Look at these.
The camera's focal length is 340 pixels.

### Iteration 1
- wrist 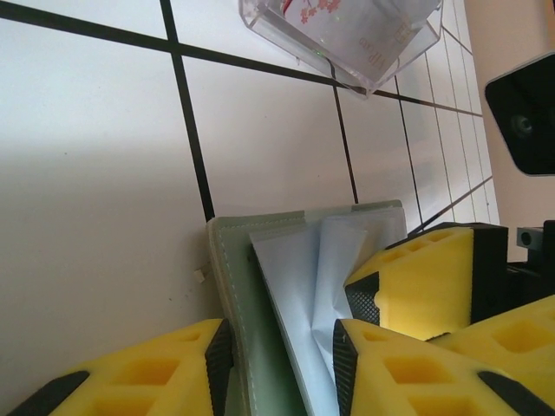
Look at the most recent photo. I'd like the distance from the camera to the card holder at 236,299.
approx. 10.7 centimeters
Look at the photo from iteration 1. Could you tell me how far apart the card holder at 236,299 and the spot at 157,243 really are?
approx. 3.0 centimeters

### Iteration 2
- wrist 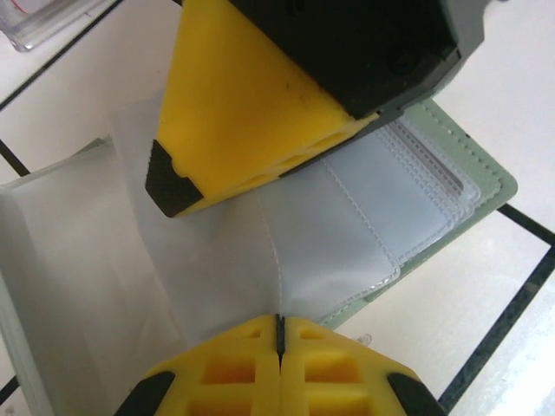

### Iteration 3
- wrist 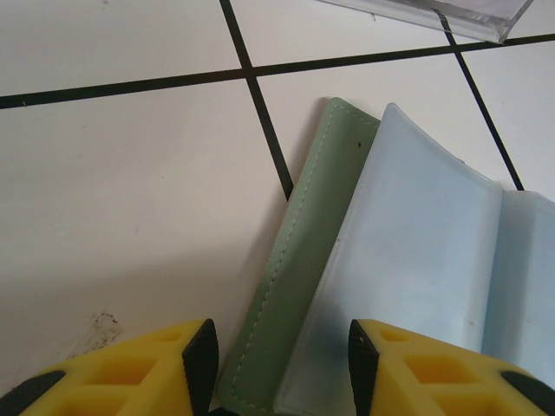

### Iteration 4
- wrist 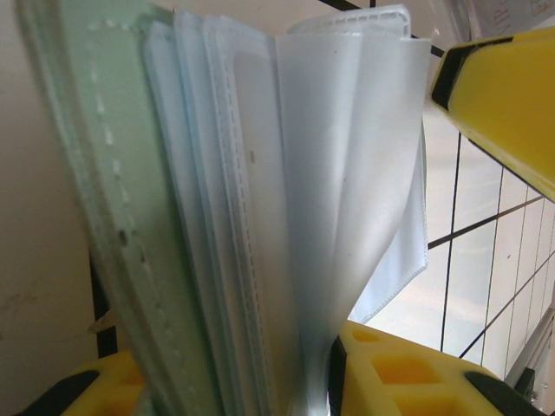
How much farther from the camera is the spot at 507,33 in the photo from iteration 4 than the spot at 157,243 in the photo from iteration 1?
8.9 centimeters
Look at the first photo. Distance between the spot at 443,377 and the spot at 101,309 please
approx. 7.5 centimeters
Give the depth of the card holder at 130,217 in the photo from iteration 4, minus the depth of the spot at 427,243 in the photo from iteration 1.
-9.6 centimeters
